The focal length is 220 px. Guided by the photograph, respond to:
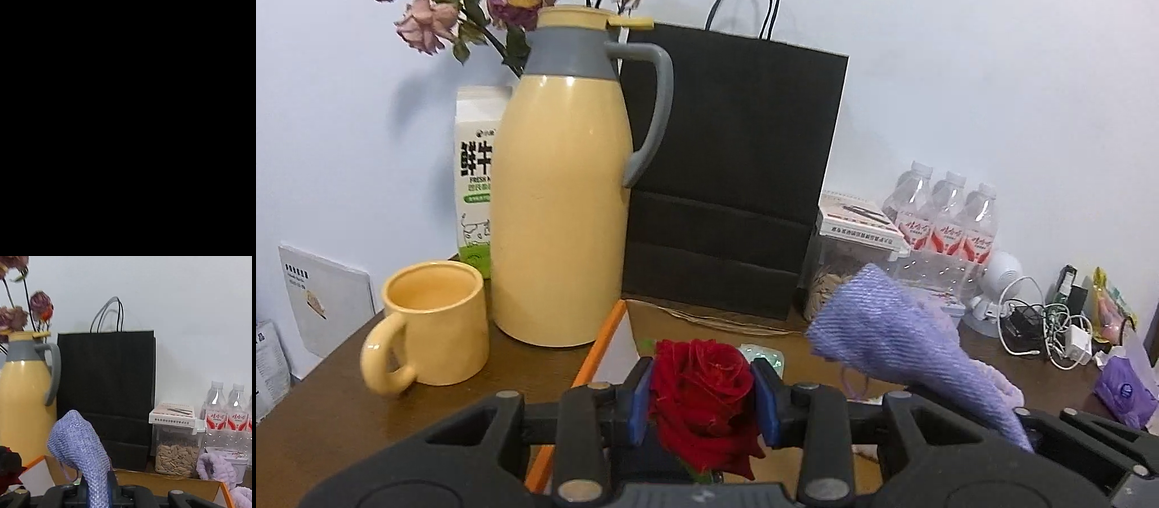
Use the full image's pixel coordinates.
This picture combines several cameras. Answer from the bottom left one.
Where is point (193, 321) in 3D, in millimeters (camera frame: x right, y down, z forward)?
(192, -176, 583)

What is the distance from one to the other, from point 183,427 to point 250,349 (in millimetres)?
323

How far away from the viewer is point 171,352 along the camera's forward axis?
1.966ft

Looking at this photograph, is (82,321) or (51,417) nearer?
(51,417)

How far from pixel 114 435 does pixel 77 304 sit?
1.373 feet

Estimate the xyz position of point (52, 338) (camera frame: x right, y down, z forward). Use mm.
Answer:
(-232, -145, 665)

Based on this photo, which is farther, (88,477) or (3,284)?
(3,284)

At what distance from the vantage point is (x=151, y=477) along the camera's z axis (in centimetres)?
33.4

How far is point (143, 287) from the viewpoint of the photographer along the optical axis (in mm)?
605

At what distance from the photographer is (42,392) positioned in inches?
16.59

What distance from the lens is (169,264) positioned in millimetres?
585

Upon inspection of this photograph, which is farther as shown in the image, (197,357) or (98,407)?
(197,357)

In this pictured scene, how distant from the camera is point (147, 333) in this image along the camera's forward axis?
483 millimetres

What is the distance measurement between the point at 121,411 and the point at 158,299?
0.343m

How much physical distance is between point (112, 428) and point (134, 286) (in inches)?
16.50

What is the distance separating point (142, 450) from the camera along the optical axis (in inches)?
19.57

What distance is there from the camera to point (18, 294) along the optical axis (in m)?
0.691
